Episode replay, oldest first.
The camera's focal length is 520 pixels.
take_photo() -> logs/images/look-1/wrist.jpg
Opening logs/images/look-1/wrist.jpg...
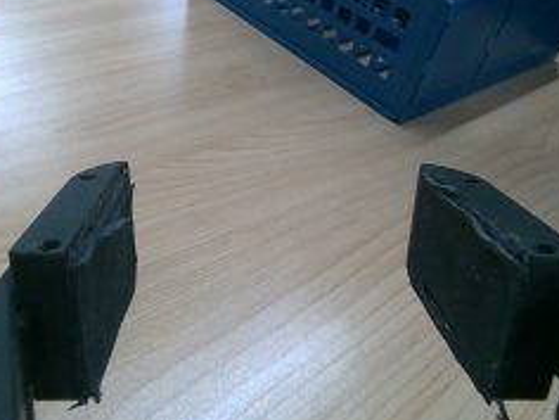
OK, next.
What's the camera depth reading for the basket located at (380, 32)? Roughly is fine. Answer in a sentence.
The picture puts the basket located at (380, 32) at a depth of 357 mm.
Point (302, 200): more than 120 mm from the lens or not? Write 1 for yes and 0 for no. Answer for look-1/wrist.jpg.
1
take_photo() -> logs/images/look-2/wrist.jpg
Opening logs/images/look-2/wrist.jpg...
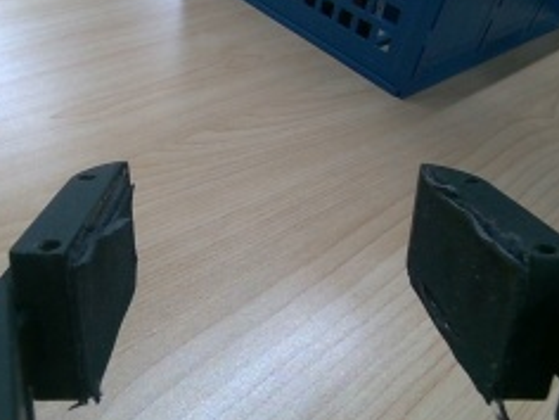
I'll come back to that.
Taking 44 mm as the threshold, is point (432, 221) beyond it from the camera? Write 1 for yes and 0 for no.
1
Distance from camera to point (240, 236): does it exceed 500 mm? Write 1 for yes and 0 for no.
0
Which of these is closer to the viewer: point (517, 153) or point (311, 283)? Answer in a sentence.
Of point (517, 153) and point (311, 283), the lower depth value goes to point (311, 283).
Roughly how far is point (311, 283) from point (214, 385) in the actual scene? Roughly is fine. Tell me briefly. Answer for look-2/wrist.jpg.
The straight-line distance between point (311, 283) and point (214, 385) is 65 mm.
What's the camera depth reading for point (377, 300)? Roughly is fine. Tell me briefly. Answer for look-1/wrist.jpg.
The distance between the lens and point (377, 300) is 248 mm.
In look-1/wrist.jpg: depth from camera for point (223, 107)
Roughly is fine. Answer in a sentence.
Seen from the camera, point (223, 107) lies at a depth of 337 mm.
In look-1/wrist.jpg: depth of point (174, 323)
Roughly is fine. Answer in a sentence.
Relative to the camera, point (174, 323) sits at a depth of 215 mm.
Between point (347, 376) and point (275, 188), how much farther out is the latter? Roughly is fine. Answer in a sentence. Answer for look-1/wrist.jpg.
Along the optical axis, point (275, 188) is offset behind point (347, 376) by 76 mm.
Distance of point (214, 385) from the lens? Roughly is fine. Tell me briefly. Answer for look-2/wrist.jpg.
Point (214, 385) lies at roughly 191 mm from the camera.
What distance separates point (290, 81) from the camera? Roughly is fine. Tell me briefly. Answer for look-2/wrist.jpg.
Along the camera's viewing axis, point (290, 81) is 349 mm out.
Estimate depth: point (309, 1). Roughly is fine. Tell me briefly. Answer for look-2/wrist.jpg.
Point (309, 1) has a depth from the camera of 385 mm.
